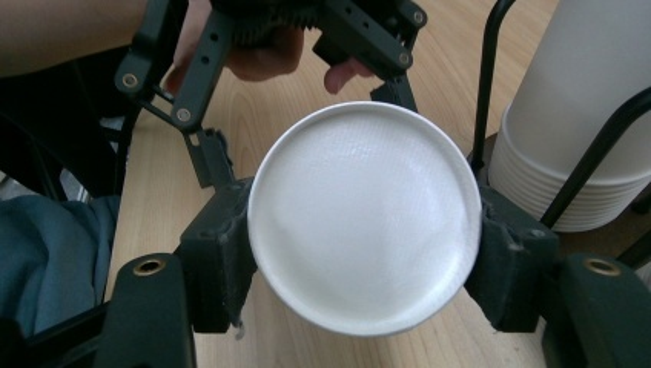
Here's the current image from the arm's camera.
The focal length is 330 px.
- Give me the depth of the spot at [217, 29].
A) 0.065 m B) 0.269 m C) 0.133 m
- C
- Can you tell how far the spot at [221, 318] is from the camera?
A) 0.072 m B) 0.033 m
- A
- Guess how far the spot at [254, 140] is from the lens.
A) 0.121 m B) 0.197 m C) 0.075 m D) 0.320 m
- D
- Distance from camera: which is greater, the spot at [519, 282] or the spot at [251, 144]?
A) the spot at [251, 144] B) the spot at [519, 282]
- A
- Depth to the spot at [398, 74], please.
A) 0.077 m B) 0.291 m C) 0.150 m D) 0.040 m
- C
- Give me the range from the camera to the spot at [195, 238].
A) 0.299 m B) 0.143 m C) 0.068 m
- C
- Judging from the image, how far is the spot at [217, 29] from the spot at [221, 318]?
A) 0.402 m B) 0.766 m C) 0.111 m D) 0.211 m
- C
